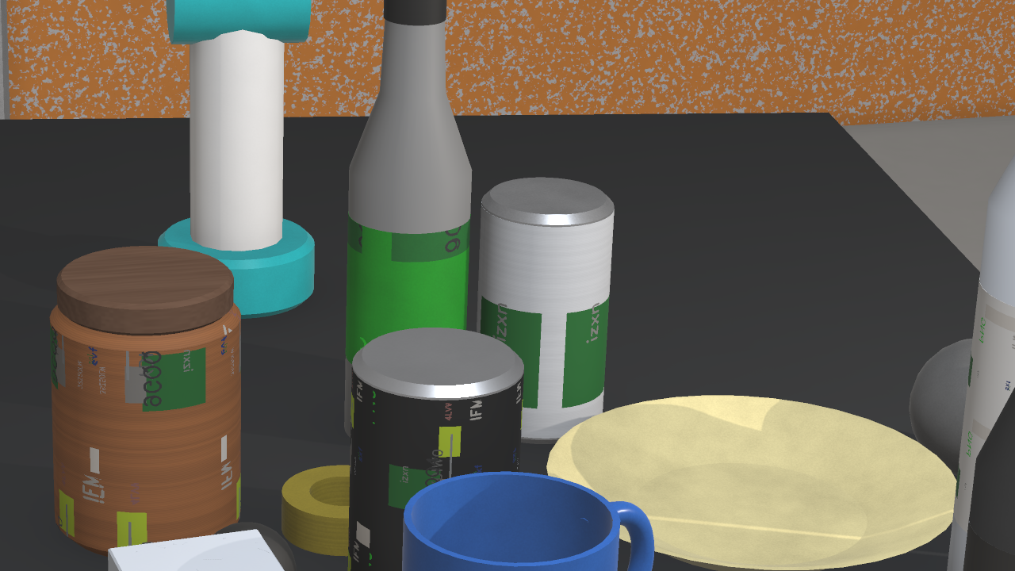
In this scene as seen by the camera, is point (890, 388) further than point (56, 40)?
No

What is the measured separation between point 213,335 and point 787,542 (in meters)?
0.282

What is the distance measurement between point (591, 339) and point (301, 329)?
0.701ft

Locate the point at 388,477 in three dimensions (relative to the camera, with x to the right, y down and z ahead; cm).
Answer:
(-5.0, 8.1, 108.2)

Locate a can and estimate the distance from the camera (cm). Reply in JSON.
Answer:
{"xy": [549, 295], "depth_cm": 125.1}

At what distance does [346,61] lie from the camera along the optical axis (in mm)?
3795

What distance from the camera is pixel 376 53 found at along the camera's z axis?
3.806m

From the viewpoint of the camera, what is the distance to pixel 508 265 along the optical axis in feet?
4.107

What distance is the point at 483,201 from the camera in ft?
4.152

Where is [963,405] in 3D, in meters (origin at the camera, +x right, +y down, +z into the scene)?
(0.219, 0.058, 1.227)

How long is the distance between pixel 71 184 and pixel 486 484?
0.663 metres

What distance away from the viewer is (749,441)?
1.273 metres

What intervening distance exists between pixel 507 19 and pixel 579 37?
0.122 metres

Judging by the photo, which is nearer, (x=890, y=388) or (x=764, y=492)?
(x=764, y=492)

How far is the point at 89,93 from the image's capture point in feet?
12.096

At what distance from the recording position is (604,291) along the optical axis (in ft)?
4.169

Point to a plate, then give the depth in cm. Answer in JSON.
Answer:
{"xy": [761, 481], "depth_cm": 124.2}

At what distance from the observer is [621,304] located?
4.834 ft

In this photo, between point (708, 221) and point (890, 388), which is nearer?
point (890, 388)
